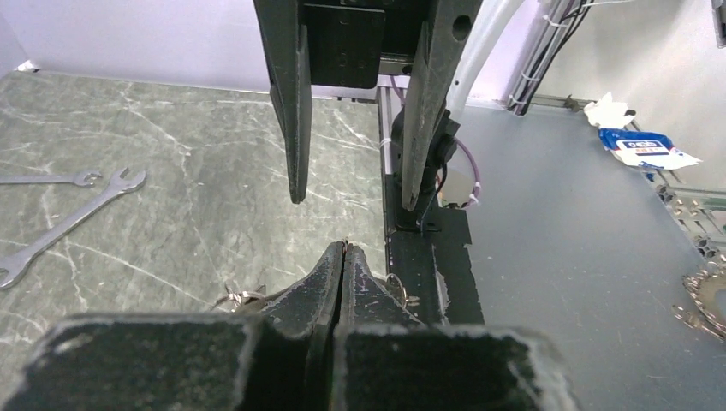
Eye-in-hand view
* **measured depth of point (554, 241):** 56.1 cm
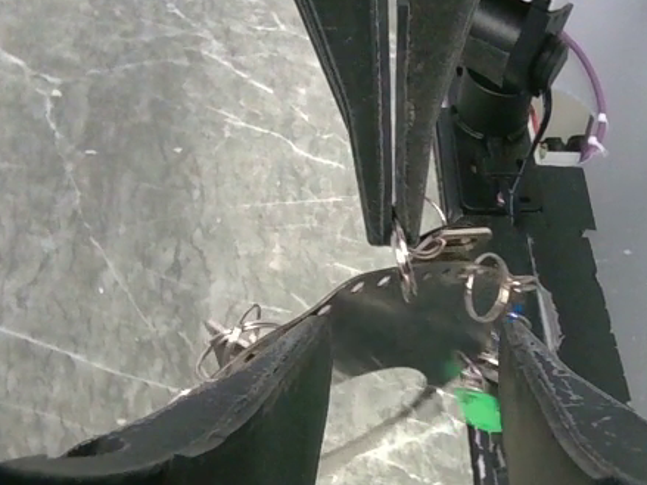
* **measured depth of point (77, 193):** 52.8 cm
